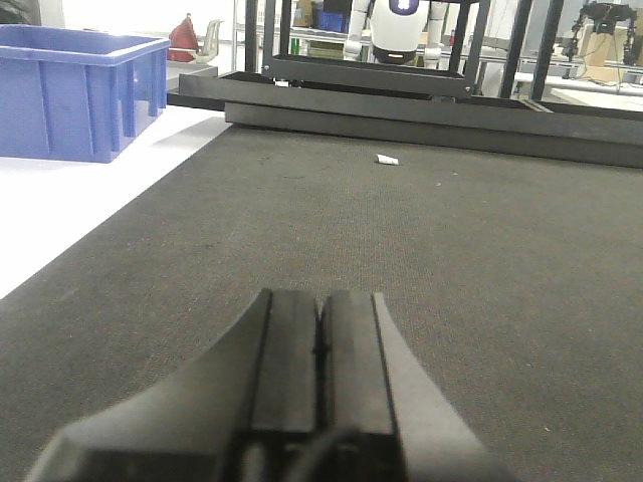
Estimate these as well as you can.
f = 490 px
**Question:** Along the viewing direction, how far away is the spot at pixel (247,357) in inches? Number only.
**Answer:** 3.4

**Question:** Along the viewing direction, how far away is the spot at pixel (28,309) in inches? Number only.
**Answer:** 14.2

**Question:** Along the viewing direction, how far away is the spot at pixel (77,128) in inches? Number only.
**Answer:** 29.8

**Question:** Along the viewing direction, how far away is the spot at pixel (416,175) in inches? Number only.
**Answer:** 29.6

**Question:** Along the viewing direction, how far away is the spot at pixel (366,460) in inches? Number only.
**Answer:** 2.8

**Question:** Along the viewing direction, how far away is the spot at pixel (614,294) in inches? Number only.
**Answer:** 17.8

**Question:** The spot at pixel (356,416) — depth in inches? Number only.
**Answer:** 3.0

